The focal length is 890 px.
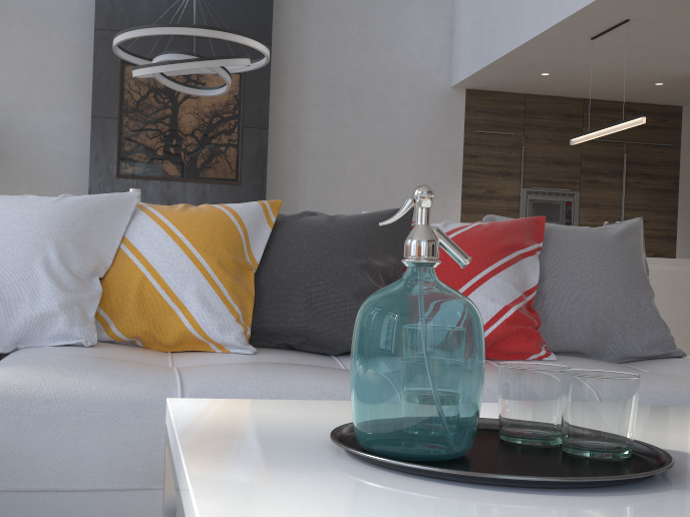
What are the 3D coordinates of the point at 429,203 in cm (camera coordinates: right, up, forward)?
(8, 5, 87)

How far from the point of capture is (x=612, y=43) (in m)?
6.86

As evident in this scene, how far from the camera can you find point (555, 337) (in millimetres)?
2466

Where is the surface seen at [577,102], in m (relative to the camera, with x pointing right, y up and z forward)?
(2.23, 1.50, 8.76)

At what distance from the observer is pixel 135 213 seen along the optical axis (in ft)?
7.67

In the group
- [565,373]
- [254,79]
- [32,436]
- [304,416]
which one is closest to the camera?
[565,373]

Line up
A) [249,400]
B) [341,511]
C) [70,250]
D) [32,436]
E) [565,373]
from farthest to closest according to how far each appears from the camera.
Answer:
[70,250], [32,436], [249,400], [565,373], [341,511]

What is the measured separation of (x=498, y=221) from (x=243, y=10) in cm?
569

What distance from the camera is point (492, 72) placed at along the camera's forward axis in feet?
25.8

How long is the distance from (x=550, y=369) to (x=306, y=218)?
1.54 m

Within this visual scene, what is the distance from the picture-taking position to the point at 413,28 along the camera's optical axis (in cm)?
839

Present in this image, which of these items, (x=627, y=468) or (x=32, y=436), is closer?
(x=627, y=468)

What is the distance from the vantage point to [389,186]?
8308 mm

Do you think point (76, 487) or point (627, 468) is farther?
point (76, 487)

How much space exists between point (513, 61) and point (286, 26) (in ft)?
6.83

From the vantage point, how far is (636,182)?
8889 mm

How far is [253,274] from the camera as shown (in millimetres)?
2286

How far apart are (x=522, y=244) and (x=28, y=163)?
6.06 metres

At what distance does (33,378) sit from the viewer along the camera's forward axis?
1565mm

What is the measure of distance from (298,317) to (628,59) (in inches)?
231

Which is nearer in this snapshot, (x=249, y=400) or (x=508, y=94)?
(x=249, y=400)

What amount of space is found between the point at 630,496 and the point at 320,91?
7653 millimetres

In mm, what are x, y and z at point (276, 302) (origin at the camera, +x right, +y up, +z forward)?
(-176, -111, 2261)
